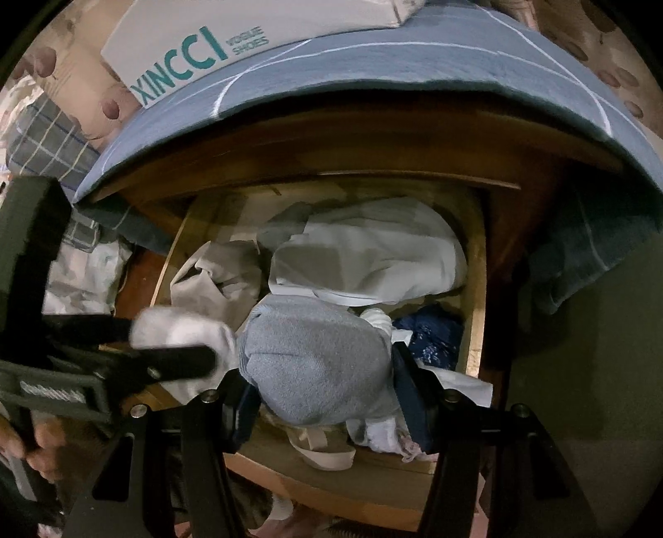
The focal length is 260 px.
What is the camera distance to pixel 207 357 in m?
0.14

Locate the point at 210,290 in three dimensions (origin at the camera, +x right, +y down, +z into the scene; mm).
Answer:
(-118, 9, 229)

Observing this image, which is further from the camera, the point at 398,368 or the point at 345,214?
the point at 345,214

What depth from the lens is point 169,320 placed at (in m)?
0.16

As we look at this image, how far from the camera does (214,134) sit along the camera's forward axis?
0.324 ft

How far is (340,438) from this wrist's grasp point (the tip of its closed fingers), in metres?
0.07

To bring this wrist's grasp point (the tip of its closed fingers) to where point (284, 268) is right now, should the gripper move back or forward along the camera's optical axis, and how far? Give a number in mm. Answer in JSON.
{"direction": "forward", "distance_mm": 98}

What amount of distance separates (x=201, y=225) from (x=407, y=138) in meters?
0.32

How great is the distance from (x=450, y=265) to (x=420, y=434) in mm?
172

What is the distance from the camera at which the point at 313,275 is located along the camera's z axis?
0.22 m

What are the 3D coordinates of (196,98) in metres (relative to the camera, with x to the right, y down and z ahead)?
(-0.059, -0.080, 0.079)

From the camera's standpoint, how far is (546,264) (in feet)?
0.48

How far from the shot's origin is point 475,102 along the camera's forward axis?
0.199 ft

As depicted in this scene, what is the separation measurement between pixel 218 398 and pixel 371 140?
138 mm

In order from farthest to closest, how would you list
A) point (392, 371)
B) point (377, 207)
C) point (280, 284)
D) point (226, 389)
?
point (377, 207) → point (280, 284) → point (392, 371) → point (226, 389)

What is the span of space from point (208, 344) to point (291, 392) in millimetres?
89

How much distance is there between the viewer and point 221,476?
4.2 centimetres

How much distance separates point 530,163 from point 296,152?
0.14m

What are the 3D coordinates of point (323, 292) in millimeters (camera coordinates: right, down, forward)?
(-6, 10, 206)

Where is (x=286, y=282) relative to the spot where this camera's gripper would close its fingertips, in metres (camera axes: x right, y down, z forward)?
(-0.040, -0.035, 0.087)

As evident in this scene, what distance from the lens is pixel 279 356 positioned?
89mm

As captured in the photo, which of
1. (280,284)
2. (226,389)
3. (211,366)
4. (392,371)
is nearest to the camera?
(226,389)

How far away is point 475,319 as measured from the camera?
165 millimetres

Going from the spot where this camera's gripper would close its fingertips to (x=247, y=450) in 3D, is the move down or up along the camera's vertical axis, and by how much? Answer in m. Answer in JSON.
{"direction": "down", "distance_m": 0.068}

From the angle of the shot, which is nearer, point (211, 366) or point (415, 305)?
point (211, 366)

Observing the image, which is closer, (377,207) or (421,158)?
(421,158)

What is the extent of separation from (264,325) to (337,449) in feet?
0.33
